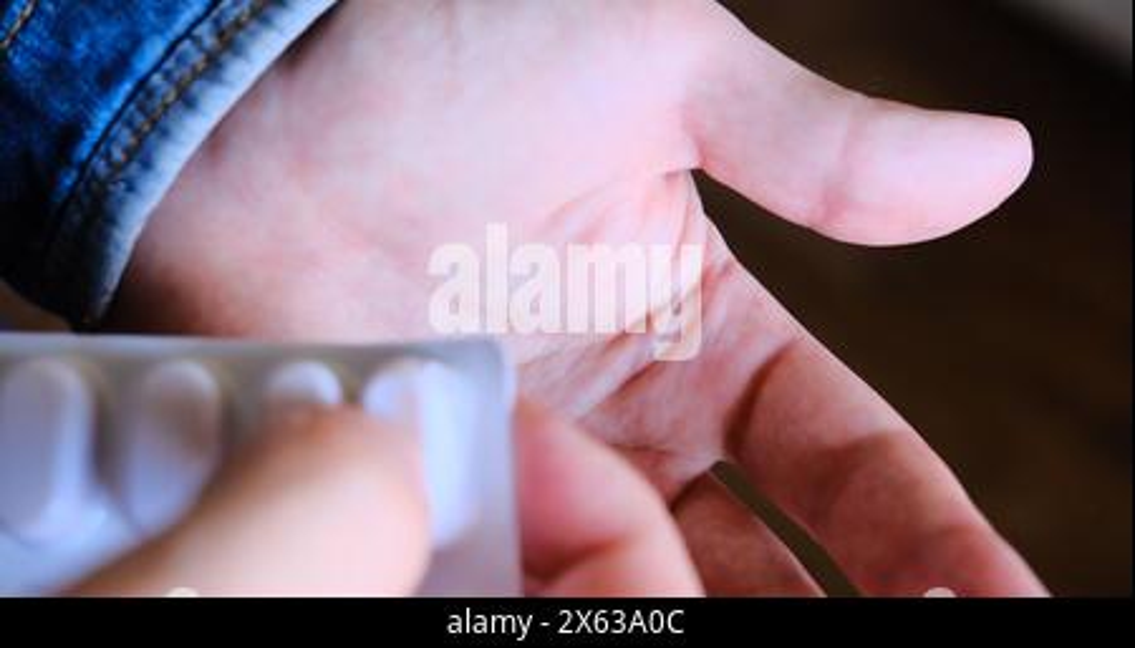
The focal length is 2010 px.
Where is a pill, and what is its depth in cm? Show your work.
Position in the image: (437, 437)
Endpoints: (407, 361), (465, 530)
Size in the image = √((465 − 407)² + (530 − 361)²) = 179 px
Actual size ≈ 1.7 cm
Distance from the camera = focal length × actual size ÷ size in the image = 2010 × 1.7 ÷ 179 = 19.1 cm
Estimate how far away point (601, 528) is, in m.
0.188
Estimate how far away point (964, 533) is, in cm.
21.6
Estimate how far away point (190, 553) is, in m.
0.169
